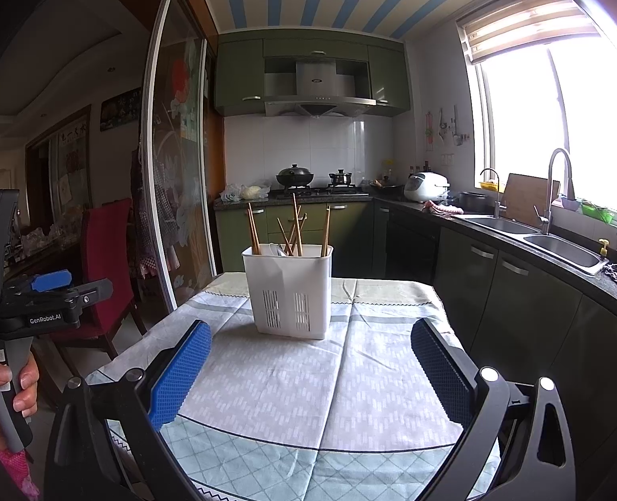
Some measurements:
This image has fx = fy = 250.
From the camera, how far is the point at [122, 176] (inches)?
80.0 inches
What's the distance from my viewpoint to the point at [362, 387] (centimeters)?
30.4 centimeters
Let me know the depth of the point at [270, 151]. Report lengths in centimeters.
223.3 centimeters
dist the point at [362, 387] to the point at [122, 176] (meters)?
2.903 meters
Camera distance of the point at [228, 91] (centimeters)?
166.7 centimeters
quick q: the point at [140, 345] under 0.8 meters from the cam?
yep
